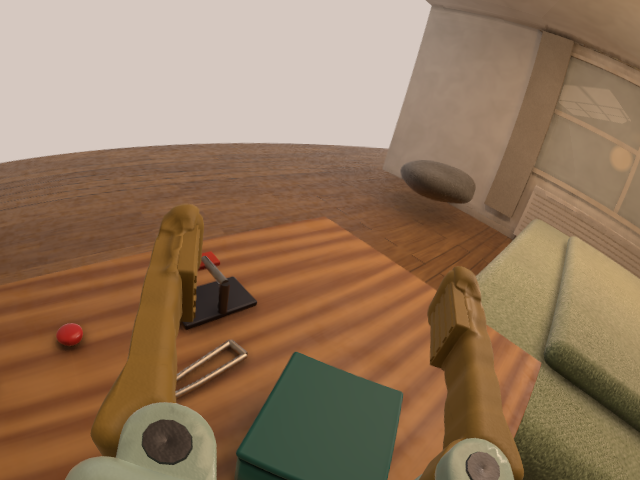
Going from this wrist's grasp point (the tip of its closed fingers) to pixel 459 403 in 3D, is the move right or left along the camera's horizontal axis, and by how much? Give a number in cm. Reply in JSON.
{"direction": "right", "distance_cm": 3.8}

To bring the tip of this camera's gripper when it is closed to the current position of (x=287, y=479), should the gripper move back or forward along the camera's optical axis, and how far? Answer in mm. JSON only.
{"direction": "forward", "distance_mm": 64}

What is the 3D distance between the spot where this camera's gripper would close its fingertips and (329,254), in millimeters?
536

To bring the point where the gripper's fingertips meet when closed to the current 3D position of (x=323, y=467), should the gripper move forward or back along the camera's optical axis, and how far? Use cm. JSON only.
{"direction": "forward", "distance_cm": 7.6}

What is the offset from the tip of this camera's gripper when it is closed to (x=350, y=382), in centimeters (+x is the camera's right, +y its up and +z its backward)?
(2.7, -12.7, -16.0)

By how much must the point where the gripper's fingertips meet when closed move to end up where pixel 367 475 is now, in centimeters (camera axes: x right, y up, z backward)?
(3.5, -17.5, -7.5)

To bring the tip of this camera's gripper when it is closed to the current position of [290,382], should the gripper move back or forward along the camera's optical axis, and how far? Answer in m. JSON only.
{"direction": "forward", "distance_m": 0.144}

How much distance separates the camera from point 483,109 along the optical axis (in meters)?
3.635

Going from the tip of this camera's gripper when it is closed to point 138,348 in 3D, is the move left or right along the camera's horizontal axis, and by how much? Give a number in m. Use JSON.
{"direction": "left", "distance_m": 0.043}

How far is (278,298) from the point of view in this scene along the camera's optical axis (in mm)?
509

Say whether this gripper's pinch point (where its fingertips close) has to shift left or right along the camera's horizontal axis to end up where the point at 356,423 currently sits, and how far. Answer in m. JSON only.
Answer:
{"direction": "right", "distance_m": 0.030}

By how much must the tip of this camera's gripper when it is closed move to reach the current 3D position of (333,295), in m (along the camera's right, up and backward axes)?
(0.021, -0.084, -0.417)

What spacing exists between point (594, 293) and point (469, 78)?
3.593m

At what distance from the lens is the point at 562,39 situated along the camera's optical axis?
2.580 m

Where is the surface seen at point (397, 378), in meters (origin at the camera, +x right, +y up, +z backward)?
(0.107, -0.191, -0.417)

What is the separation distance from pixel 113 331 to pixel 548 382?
94.6cm

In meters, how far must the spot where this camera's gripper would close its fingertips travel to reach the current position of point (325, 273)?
0.473

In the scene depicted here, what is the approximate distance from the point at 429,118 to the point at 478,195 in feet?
4.151

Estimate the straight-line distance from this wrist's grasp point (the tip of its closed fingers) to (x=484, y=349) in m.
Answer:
0.071

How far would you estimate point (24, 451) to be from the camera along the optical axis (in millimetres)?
178
